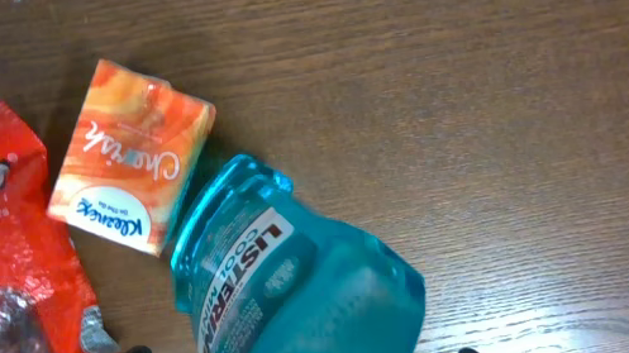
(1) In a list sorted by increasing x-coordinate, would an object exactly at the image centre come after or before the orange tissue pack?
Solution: after
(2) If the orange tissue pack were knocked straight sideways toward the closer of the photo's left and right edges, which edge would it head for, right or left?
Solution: left
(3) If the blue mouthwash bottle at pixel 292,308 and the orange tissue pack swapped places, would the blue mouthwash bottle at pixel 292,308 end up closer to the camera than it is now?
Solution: no
